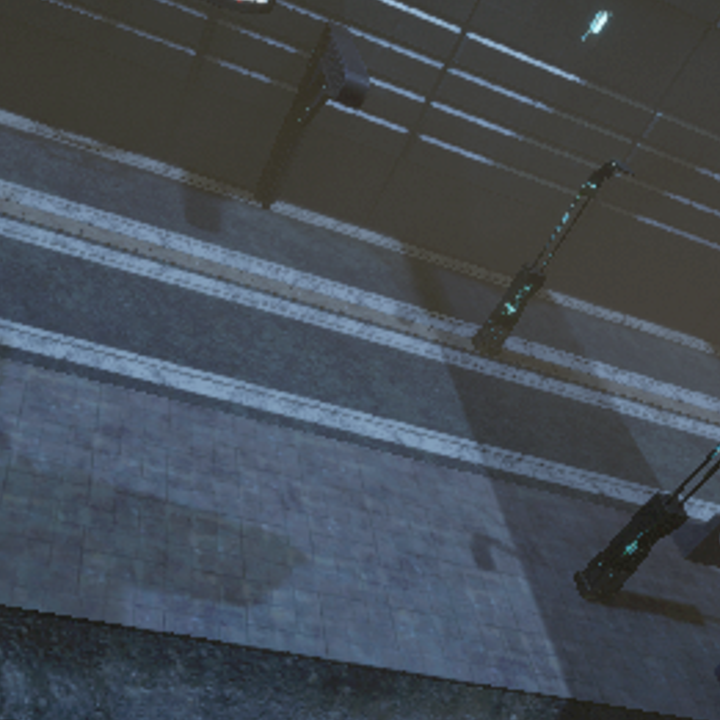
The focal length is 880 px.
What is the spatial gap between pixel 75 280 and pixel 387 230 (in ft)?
35.4

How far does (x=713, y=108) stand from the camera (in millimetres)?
25170

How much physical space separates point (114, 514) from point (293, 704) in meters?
3.88

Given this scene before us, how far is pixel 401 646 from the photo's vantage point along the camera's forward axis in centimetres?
1374

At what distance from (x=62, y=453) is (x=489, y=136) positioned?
50.4 ft

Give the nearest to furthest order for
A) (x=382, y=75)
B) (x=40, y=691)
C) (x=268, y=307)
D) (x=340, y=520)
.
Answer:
(x=40, y=691), (x=340, y=520), (x=268, y=307), (x=382, y=75)

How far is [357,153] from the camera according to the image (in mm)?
24167

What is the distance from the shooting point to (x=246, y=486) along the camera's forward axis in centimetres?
1497

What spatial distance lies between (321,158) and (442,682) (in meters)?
14.9

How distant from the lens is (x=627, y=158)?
25.5 meters

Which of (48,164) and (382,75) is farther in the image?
(382,75)

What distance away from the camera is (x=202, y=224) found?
2153 cm

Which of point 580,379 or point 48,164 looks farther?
point 580,379

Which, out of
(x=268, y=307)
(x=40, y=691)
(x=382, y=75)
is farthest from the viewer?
(x=382, y=75)

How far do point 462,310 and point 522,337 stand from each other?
1829 mm

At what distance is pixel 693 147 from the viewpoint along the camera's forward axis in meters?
25.6

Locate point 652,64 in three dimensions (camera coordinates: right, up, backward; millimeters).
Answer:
(7536, 7724, -24065)

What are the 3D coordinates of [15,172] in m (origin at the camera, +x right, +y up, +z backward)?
(-7.95, 4.28, -19.62)

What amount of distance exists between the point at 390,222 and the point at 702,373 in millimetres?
10672

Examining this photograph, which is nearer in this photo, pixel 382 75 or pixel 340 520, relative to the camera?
pixel 340 520

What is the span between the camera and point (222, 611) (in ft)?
41.7

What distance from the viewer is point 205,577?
13027 mm

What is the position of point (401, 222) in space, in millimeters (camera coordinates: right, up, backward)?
(1072, 3955, -25715)
